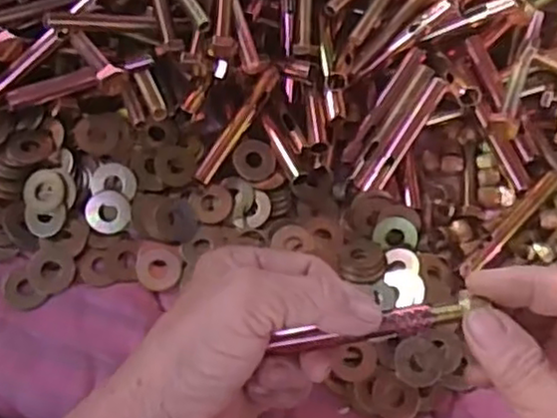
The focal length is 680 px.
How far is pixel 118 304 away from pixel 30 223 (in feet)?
0.216

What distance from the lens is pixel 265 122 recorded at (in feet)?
1.334

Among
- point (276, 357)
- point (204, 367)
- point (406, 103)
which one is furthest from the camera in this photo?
point (406, 103)

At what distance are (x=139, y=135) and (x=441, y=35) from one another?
0.198 meters

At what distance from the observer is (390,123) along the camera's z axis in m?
0.406

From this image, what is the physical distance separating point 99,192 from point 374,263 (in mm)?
157

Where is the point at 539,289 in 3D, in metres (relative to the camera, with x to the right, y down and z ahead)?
(0.101, 0.031, 0.270)

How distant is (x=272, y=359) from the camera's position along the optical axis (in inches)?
11.49

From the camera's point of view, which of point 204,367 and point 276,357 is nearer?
point 204,367

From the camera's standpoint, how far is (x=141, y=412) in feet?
0.843

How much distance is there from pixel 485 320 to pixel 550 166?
17.6cm

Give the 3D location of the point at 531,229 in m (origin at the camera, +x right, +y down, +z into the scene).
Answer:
(0.145, 0.012, 0.399)

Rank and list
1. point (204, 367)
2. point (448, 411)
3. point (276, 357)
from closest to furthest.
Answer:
1. point (204, 367)
2. point (276, 357)
3. point (448, 411)

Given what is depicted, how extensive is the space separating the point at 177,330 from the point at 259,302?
3.4cm

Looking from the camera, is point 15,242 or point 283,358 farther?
point 15,242

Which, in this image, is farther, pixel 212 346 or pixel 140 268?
pixel 140 268

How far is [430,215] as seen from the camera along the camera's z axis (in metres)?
0.407

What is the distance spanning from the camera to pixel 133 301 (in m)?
0.358

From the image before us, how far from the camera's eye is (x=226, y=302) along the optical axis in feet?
0.851

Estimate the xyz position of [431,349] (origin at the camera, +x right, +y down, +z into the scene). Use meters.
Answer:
(0.080, 0.073, 0.362)

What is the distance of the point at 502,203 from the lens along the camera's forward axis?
0.411 metres

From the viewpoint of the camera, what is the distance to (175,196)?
0.389m

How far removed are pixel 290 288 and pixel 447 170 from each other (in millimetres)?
196
